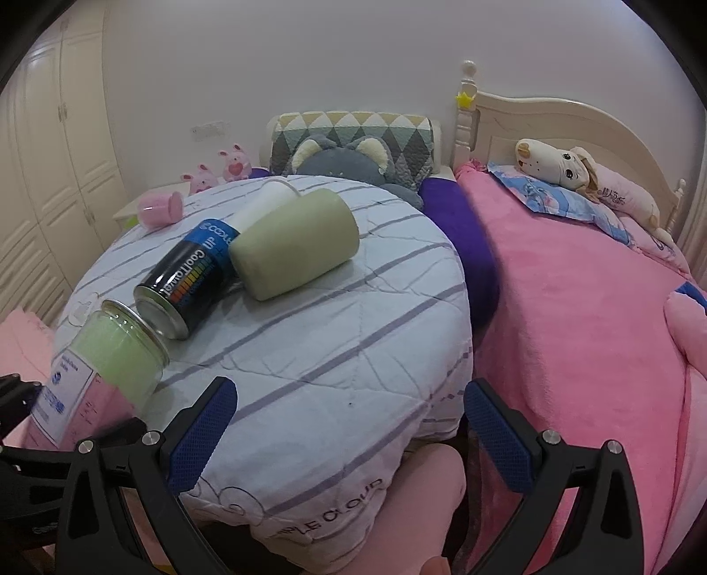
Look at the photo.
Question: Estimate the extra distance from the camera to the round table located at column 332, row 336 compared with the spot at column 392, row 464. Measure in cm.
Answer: about 4.0 centimetres

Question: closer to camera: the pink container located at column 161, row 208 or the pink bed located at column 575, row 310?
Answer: the pink container

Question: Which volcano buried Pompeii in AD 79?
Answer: Mount Vesuvius buried Pompeii in AD 79.

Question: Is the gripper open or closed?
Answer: The gripper is open.

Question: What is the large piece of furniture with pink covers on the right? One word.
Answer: Bed

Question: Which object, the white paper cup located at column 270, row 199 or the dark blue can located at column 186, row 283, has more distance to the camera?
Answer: the white paper cup

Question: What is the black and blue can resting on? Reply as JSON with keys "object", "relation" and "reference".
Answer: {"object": "black and blue can", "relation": "on", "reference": "striped tablecloth"}

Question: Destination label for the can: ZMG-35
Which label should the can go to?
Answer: Label ZMG-35

